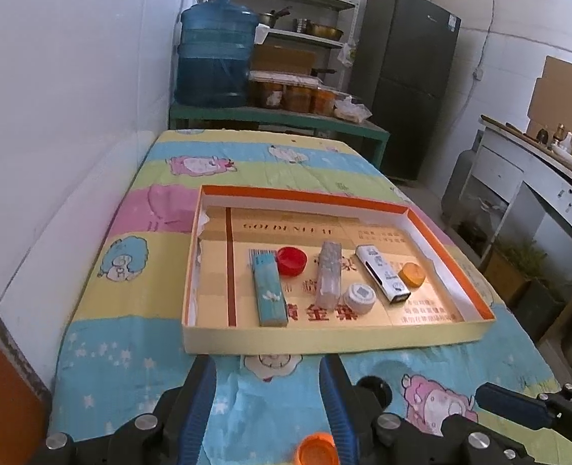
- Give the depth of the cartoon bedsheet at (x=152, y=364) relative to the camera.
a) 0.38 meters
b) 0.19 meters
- b)
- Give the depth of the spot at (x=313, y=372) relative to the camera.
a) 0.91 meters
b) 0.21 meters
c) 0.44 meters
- b)
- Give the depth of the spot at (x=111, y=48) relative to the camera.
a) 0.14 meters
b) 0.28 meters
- b)
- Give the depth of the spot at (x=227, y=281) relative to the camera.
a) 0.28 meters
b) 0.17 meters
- a)
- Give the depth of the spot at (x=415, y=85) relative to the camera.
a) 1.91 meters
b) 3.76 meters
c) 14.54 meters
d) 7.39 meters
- a)
